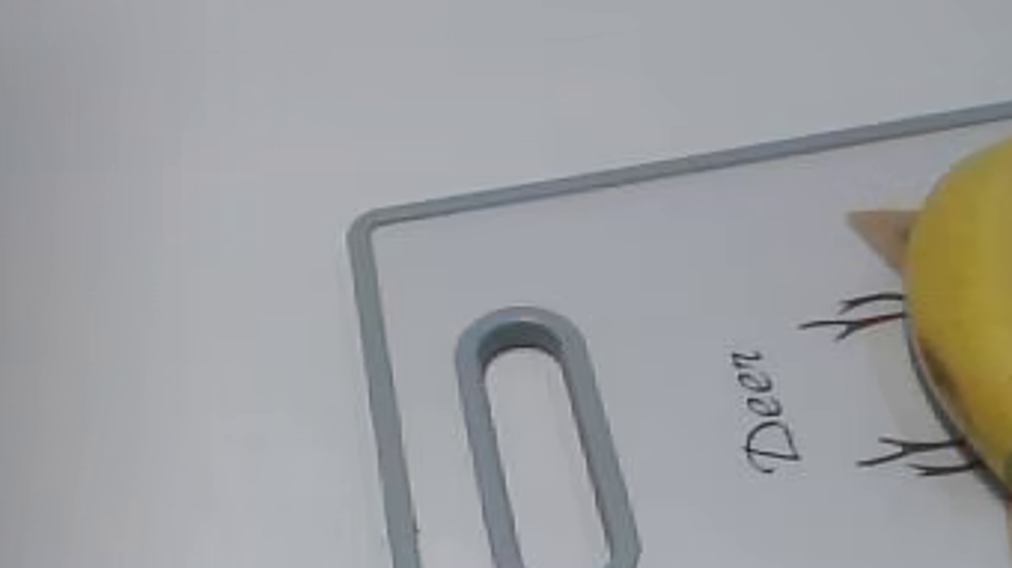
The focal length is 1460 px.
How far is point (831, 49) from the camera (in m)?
0.523
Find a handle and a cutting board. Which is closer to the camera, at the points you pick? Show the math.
Handle: at (510, 328), depth ≈ 44.8 cm
Cutting board: at (689, 512), depth ≈ 39.8 cm
Comparison: 39.8 < 44.8
Closer: cutting board
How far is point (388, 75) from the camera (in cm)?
53.8
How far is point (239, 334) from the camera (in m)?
0.463
